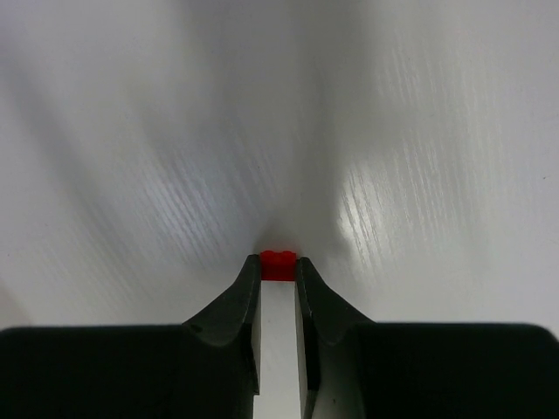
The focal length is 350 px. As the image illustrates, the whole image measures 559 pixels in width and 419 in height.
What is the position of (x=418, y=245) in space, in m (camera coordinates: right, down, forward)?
(0.057, 0.014, 0.146)

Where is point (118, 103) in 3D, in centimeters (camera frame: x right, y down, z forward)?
(-6.3, -4.1, 12.7)

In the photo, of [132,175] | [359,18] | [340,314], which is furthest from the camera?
[132,175]

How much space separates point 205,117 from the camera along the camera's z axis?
12.8 centimetres

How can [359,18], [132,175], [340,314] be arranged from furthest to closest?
[132,175], [359,18], [340,314]

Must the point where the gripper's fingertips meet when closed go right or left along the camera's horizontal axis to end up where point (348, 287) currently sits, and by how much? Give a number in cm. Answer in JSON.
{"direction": "right", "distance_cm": 3.1}

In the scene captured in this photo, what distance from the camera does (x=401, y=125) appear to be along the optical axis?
5.02 inches

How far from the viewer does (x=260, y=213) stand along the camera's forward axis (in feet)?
0.47

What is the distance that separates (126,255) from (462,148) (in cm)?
14.6

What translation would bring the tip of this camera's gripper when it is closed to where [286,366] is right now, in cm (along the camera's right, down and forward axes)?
(0.3, 5.6, 2.5)

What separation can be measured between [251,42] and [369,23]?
40mm

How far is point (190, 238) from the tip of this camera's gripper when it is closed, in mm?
40

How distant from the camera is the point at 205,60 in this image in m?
0.12

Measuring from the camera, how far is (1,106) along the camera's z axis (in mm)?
129

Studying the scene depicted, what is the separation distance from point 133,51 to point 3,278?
0.404 feet

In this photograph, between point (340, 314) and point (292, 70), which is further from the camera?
point (292, 70)

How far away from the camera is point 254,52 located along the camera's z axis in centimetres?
12.0

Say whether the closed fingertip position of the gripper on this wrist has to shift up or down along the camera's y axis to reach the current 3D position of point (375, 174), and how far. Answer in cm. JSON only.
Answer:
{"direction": "up", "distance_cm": 3.7}

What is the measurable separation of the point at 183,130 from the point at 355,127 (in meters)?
0.07

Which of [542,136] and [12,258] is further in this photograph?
[12,258]

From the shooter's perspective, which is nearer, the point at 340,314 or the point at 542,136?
the point at 340,314

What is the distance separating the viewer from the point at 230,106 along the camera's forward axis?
0.416ft

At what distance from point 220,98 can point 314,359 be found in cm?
9.8

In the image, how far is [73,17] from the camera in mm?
117

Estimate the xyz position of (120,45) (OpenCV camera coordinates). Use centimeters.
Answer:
(-5.8, -5.9, 12.0)

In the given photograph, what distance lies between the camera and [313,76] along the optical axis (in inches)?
4.81

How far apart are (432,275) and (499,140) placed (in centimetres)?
6.2
